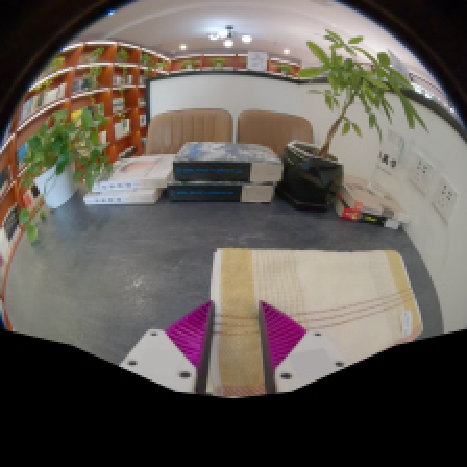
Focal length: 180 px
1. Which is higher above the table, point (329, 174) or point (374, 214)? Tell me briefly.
It's point (329, 174).
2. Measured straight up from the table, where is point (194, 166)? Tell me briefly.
Its height is 2.9 in.
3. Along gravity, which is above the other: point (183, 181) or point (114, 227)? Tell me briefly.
It's point (183, 181).
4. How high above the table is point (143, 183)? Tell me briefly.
It's 1.6 in up.
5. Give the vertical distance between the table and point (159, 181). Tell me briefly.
Its height is 1.7 in.
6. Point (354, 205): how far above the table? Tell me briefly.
It's 1.6 in up.
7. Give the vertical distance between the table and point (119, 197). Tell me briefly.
Its height is 0.7 in.
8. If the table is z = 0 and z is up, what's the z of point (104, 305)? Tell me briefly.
It's 0.0 in up.
